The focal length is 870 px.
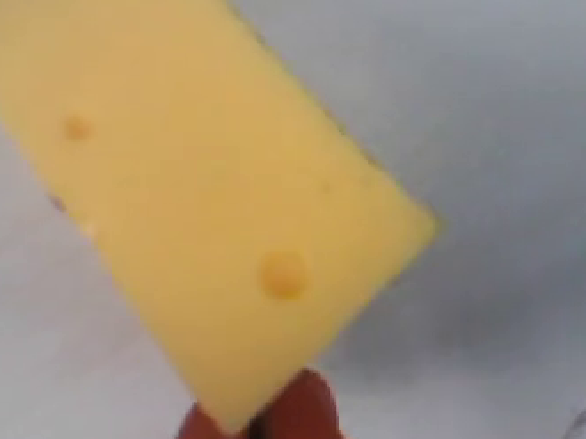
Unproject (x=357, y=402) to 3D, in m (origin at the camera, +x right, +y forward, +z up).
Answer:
(0.011, 0.148, -0.031)

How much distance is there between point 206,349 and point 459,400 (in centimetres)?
7.4

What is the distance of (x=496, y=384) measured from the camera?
0.151 metres

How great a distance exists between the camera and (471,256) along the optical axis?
0.473 feet

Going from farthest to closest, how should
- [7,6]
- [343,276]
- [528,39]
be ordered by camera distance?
[528,39]
[7,6]
[343,276]

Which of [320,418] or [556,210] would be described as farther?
[556,210]

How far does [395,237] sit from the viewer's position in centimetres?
8.6

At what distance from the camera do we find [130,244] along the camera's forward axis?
9.4cm

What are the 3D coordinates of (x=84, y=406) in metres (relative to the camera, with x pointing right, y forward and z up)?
(-0.033, 0.140, -0.030)

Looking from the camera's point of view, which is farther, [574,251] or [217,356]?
[574,251]

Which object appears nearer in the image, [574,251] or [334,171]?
[334,171]

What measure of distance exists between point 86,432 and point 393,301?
0.178ft

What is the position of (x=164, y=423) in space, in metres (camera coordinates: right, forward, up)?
(-0.021, 0.143, -0.033)

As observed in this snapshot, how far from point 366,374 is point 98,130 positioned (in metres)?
0.069

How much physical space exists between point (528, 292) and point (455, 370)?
0.018m

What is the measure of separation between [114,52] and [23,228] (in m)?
0.042

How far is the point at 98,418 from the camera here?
14.0cm

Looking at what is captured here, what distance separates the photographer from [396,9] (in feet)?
0.430

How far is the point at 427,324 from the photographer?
0.146 m

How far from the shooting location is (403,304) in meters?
0.144

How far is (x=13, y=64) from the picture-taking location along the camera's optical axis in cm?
10.5

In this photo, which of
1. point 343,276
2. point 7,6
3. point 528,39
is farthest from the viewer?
point 528,39
